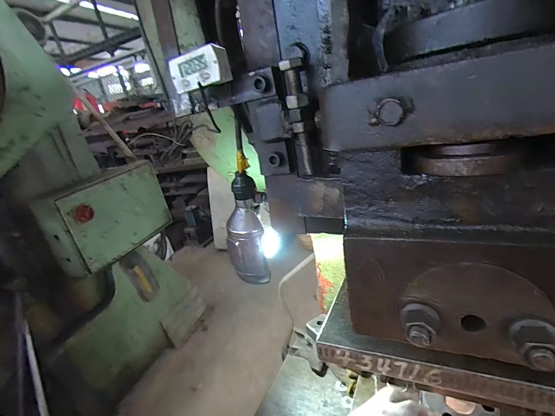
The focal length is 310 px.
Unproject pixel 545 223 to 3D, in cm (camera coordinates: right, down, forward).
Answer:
(19.6, 1.1, 22.9)

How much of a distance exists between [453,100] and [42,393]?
1.82 metres

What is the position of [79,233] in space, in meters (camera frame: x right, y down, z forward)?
(-0.858, 0.109, 1.359)

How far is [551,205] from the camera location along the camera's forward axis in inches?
8.81

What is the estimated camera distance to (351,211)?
290mm

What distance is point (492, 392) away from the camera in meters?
0.28

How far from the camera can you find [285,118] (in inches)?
13.85

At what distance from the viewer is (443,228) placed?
26.0 centimetres

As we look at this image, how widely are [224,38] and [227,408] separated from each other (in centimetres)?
182.0

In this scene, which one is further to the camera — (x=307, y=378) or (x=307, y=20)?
(x=307, y=378)

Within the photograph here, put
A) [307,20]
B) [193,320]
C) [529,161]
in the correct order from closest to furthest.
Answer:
[529,161] → [307,20] → [193,320]

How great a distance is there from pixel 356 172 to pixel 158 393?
1.88 meters

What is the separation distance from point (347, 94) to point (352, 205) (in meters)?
0.10

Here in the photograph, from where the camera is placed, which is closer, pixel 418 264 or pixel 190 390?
pixel 418 264

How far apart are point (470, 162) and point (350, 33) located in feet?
0.46

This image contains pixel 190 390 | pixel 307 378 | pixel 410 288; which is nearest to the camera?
pixel 410 288

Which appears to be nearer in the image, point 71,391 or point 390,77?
point 390,77

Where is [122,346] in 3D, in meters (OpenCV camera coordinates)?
(-0.816, 0.728, 1.645)

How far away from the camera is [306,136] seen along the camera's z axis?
353 mm

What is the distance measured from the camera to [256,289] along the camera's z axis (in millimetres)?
2636

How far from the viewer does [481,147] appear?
239 mm

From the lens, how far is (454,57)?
0.712 feet

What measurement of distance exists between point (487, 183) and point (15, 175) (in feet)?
4.81
